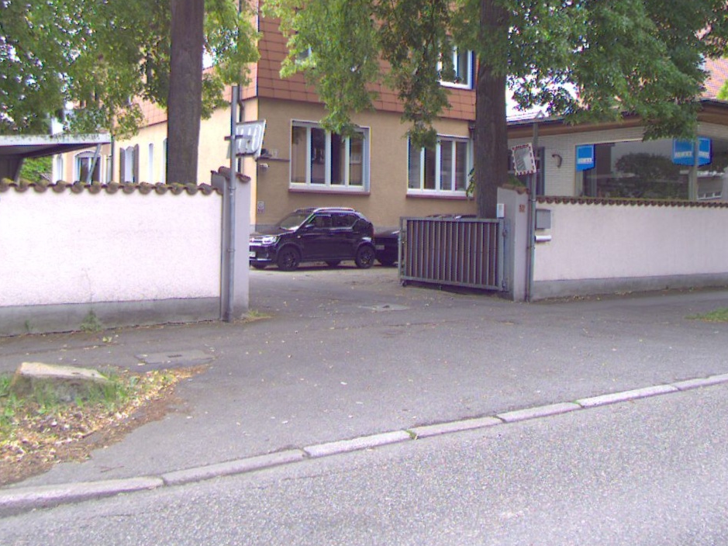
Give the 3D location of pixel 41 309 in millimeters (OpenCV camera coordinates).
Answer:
(-3834, 426, 8768)

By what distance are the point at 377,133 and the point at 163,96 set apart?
1303cm

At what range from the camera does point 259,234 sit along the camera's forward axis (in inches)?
754

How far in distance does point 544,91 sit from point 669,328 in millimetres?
9674

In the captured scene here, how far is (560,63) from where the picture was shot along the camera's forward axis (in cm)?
1117

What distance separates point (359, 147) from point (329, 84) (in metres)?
7.94

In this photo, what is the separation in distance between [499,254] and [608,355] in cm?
505

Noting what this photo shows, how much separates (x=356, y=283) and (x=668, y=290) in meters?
5.84

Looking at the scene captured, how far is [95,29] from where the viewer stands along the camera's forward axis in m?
10.4

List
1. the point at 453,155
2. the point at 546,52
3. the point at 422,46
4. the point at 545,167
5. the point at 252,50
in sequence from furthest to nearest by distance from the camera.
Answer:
the point at 453,155 > the point at 545,167 > the point at 422,46 > the point at 252,50 > the point at 546,52

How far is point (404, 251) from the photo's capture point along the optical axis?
607 inches

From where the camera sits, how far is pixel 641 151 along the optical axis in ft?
99.2

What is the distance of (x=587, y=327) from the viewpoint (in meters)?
10.5

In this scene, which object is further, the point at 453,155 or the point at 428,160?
the point at 428,160

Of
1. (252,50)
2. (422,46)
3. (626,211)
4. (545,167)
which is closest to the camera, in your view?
(626,211)

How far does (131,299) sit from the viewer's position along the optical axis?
9487 millimetres

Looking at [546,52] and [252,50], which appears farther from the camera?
[252,50]

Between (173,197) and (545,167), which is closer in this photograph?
(173,197)

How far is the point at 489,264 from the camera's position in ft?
45.3

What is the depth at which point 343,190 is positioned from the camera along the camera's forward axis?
74.6 ft

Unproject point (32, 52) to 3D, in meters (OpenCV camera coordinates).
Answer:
(-5.11, -3.25, 11.08)

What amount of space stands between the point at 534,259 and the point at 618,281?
7.82ft

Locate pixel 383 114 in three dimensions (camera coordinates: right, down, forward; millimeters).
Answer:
(562, -4708, 23450)
